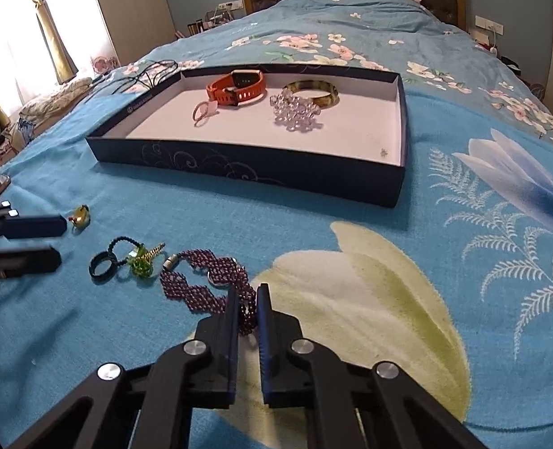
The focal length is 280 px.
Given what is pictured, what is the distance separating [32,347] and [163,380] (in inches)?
5.69

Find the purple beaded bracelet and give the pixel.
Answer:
(208,280)

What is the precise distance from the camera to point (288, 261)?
146mm

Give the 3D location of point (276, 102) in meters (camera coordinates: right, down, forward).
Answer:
(0.002, -0.117, 0.247)

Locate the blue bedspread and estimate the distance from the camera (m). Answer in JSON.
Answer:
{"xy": [334, 240], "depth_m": 0.152}

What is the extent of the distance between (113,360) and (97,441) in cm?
9.1

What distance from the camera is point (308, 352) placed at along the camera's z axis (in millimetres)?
78

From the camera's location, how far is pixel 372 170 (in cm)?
14.8

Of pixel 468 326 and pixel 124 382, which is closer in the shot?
pixel 124 382

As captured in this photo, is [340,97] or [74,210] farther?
[340,97]

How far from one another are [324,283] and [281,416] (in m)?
0.068

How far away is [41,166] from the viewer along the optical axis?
11.05 inches

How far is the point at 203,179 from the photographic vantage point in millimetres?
202

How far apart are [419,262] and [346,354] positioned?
0.065 meters

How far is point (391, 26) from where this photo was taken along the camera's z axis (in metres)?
1.089

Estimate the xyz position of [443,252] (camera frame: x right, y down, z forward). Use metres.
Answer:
(0.097, 0.016, 0.137)

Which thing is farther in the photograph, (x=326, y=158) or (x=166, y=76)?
(x=166, y=76)

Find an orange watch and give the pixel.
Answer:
(239, 90)

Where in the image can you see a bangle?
(316,90)

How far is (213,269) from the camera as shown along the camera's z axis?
14.5 cm

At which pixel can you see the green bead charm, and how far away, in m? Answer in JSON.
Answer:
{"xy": [143, 262], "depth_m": 0.147}

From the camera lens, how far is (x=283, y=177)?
7.03 inches

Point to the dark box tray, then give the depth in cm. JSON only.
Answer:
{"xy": [244, 168], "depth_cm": 18.6}
